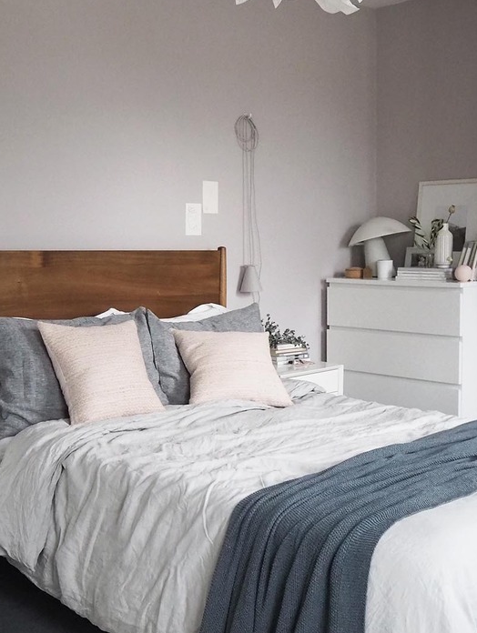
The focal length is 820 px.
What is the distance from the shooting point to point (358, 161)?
5.20 meters

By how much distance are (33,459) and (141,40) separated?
2.20m

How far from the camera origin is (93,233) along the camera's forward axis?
3866 millimetres

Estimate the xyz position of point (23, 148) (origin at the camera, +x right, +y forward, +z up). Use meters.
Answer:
(-0.95, 3.58, 0.74)

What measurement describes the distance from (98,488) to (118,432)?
0.37 m

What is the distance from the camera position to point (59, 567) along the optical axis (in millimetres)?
2641

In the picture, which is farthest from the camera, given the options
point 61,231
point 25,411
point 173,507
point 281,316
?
point 281,316

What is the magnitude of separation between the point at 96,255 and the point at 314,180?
1689 millimetres

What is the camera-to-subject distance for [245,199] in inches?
179

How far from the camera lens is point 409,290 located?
465 centimetres

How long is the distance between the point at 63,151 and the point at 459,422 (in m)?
2.08

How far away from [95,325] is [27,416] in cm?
50

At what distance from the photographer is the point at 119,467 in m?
2.61

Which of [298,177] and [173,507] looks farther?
[298,177]

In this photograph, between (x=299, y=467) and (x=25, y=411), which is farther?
(x=25, y=411)

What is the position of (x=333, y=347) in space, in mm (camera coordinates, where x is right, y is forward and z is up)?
(574, 5036, -189)

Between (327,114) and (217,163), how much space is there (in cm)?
95

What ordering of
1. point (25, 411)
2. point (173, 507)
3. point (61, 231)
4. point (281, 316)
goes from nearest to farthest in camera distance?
point (173, 507)
point (25, 411)
point (61, 231)
point (281, 316)

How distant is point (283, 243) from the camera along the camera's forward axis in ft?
15.7

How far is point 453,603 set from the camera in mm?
1892

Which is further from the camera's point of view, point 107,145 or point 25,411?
point 107,145

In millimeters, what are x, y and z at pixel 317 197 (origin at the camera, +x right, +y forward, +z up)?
(472, 4956, 715)

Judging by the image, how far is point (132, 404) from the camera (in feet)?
10.5
